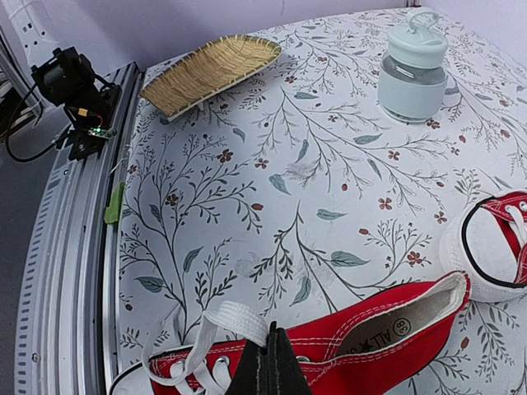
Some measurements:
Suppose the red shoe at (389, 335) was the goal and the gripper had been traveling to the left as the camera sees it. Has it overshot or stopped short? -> Overshot.
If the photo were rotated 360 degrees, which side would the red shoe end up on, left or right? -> Right.
